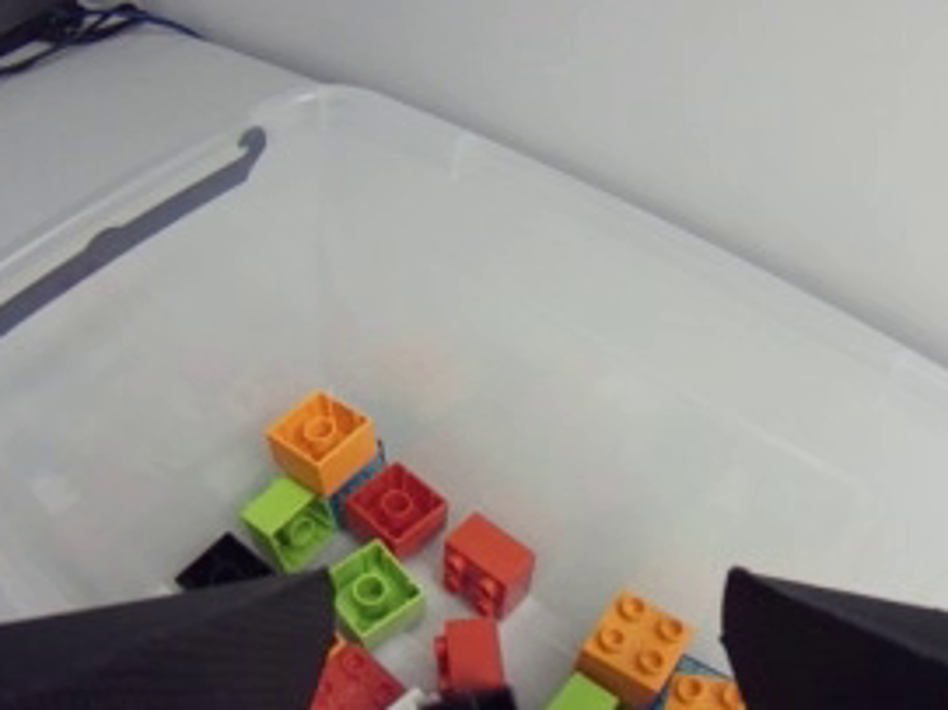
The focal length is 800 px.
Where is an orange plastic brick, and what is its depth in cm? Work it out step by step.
Position in the image: (634, 645)
Opposite edges: (607, 688), (660, 609)
Apparent size = sqrt((660 - 607)^2 + (688 - 609)^2) = 95 px
True size: about 3.4 cm
Depth = focal length * true size / apparent size = 800 * 3.4 / 95 = 28.6 cm
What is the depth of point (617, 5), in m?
0.453
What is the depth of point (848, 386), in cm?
19.6
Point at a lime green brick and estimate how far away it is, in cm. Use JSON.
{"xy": [379, 596], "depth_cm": 30.2}
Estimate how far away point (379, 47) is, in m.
0.583
